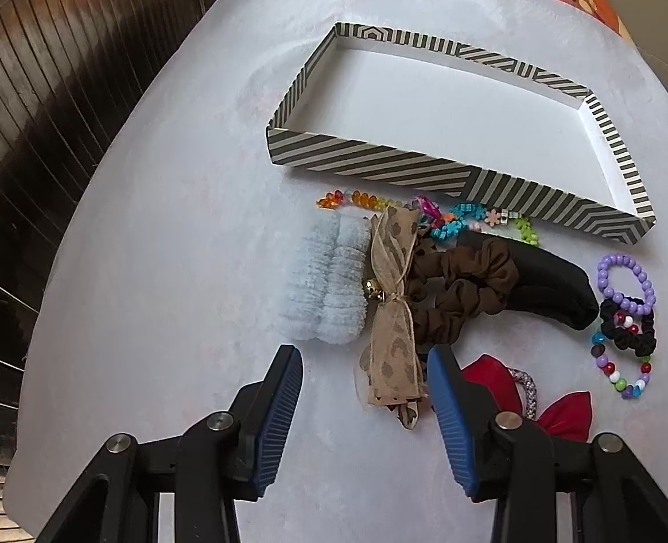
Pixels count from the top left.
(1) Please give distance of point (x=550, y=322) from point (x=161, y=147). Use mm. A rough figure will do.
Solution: around 358 mm
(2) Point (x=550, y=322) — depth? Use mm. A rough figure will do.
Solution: around 217 mm
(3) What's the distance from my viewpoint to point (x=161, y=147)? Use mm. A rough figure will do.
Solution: around 288 mm
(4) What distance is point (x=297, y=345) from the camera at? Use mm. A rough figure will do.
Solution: around 212 mm
